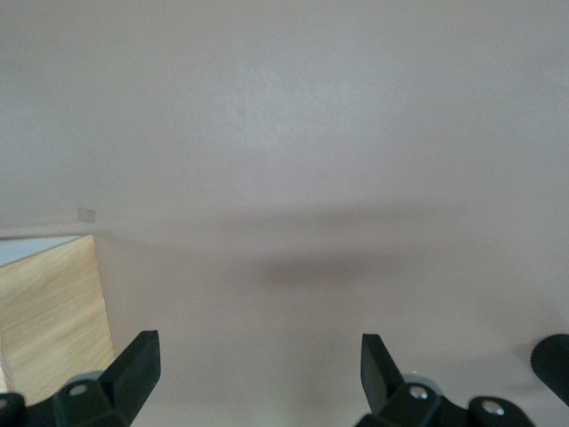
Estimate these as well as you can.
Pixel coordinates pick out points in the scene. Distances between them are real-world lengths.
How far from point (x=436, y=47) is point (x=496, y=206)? Somewhere around 25.4cm.
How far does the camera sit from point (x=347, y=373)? 59.3cm, roughly.
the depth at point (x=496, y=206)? I'd say 52.6cm.
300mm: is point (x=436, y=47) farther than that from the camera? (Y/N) Y.
